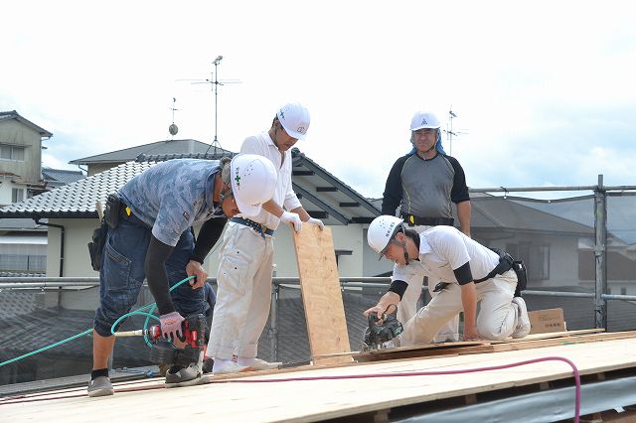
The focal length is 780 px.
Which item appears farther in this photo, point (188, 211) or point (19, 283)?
point (19, 283)

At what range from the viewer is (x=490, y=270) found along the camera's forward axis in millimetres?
5797

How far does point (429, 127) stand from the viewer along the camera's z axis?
6.25 meters

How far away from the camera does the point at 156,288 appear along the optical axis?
144 inches

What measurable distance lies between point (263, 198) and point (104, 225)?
962 millimetres

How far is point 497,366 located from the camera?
3.52 meters

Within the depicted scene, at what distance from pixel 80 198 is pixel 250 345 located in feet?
58.0

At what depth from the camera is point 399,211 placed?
23.0 feet

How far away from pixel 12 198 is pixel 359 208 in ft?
79.5

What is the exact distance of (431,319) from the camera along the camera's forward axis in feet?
19.1

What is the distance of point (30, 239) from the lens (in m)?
34.3

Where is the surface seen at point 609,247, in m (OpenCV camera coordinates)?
(2.98, 0.37, 7.94)

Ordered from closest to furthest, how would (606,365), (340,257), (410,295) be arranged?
1. (606,365)
2. (410,295)
3. (340,257)

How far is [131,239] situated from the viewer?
4.06 metres

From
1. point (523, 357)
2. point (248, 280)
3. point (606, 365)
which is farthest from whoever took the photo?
point (248, 280)

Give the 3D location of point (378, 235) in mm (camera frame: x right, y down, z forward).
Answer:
(409, 166, 5297)

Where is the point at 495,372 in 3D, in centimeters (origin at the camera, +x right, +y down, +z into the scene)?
(77, 71, 340)

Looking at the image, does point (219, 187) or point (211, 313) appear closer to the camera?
point (219, 187)

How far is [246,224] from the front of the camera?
518 cm

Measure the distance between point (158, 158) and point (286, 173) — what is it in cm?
2030

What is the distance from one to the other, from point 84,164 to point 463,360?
1171 inches

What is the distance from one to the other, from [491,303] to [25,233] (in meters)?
32.5

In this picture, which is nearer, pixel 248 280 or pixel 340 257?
pixel 248 280
